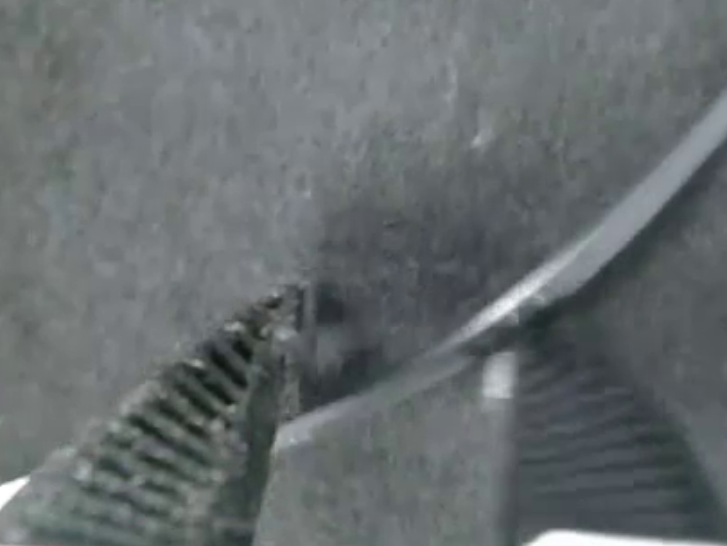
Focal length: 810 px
point column 681, row 268 distance to camera (mm): 121
point column 85, row 18 distance from lens (mm): 111
point column 218, row 187 camera depth (mm): 120
measured distance point column 218, row 187 to point column 654, row 288 (mm): 67
point column 15, row 282 z distance from camera (mm): 129
depth at point column 654, row 288 (mm): 122
spatial distance point column 106, row 388 to point column 15, row 282 (mm): 22
